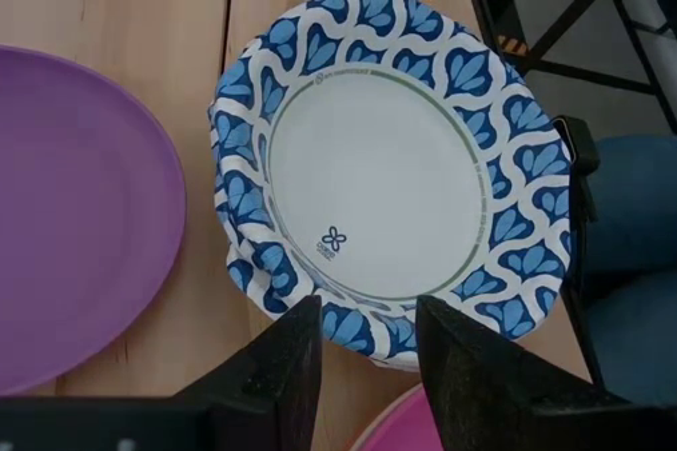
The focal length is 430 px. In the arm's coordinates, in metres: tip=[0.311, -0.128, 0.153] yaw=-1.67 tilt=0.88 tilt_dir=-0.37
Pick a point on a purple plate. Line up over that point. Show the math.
Purple plate: pixel (47, 191)
Going straight down, the gripper lands at: (271, 404)
Error right in the image ≈ -0.139 m
Error up in the image ≈ 0.109 m
Image right, in the arm's axes = (cos(yaw), sin(yaw)) = (cos(-1.67), sin(-1.67)) = (-0.099, -0.995)
Image up, in the arm's axes = (-sin(yaw), cos(yaw)) = (0.995, -0.099)
Move = error right × image right + error up × image up = -0.139 × (-0.099, -0.995) + 0.109 × (0.995, -0.099) = (0.122, 0.128) m
Target = tip + move = (0.311, -0.128) + (0.122, 0.128) = (0.433, 0.000) m
Length of the move = √(0.122² + 0.128²) = 0.177 m
Already lined up (within 0.02 m)? 0.177 ≥ 0.02, so no
